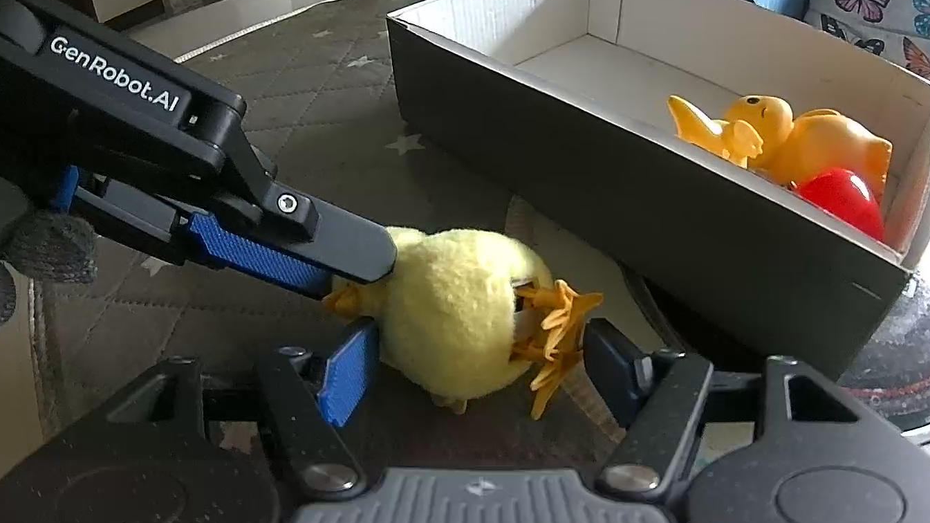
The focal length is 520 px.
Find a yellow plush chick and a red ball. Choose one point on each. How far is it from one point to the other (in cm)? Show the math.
Yellow plush chick: at (467, 309), depth ≈ 12.7 cm
Red ball: at (835, 190), depth ≈ 17.0 cm
Offset across the image ≈ 14.9 cm
Depth offset = 17.0 − 12.7 = 4.3 cm
Straight-line distance = √(offset across the image² + depth offset²) = √(14.9² + 4.3²) = 15.5 cm
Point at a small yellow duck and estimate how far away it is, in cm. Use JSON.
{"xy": [812, 144], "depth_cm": 20.6}
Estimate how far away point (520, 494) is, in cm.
5.4
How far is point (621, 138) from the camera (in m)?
0.178
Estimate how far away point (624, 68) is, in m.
0.353
